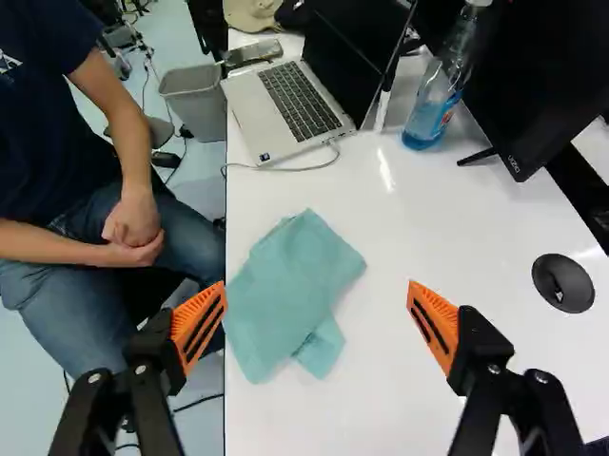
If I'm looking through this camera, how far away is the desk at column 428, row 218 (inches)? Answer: Roughly 15 inches.
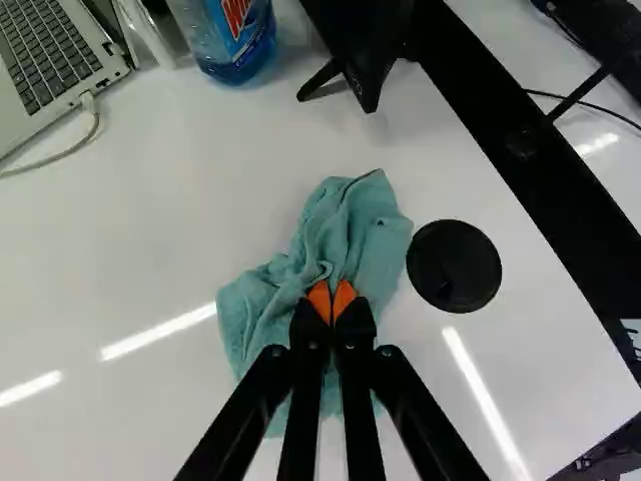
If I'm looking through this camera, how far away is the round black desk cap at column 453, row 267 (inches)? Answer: Roughly 9 inches.
